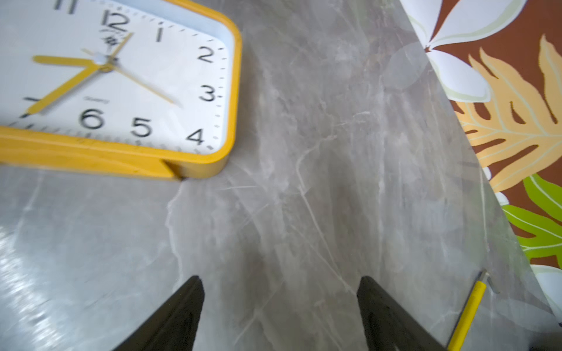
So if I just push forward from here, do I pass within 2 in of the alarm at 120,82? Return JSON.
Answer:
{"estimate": false}
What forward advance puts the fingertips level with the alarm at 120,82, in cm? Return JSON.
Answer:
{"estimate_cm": 5.9}
